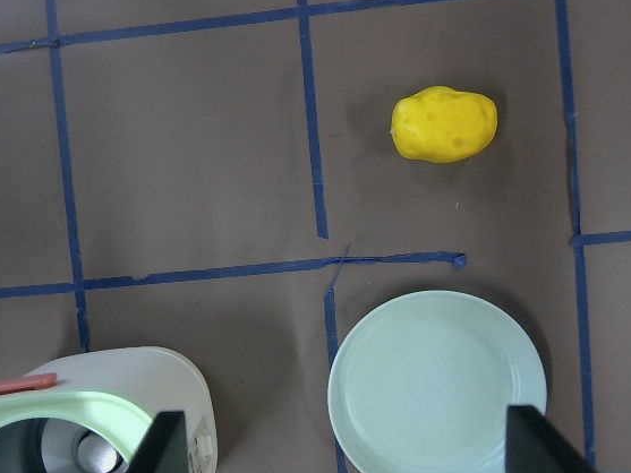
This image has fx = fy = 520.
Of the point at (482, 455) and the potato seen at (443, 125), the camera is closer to the potato seen at (443, 125).
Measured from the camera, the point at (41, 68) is 49.7 centimeters away.
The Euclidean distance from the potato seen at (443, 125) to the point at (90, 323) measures 38.3 centimeters.
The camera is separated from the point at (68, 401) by 35.4 centimeters.
